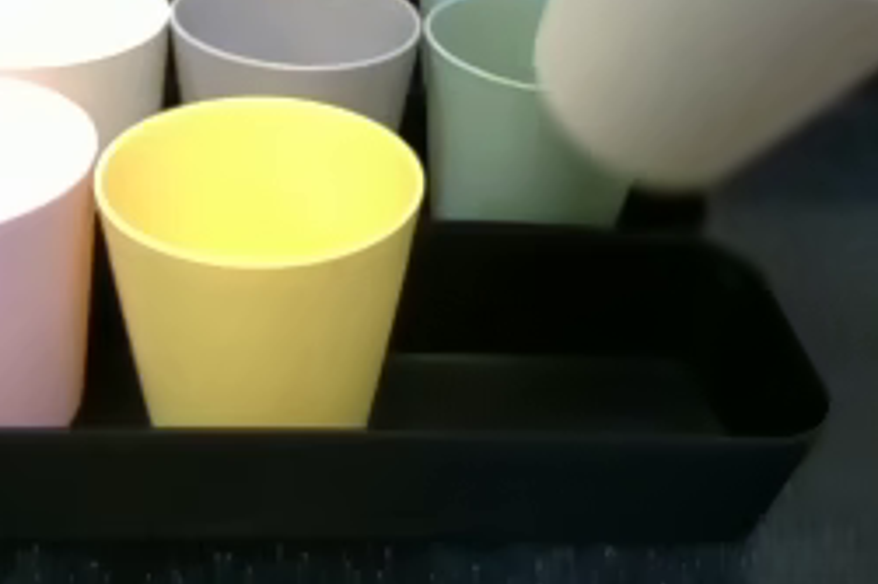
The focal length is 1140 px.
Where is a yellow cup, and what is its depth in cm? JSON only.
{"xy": [257, 190], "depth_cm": 29.5}
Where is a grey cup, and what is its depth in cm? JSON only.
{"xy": [302, 36], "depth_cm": 36.6}
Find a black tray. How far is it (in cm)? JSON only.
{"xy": [599, 393], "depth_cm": 33.7}
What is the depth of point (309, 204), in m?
0.29
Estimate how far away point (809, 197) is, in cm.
45.3
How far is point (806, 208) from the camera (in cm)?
44.5
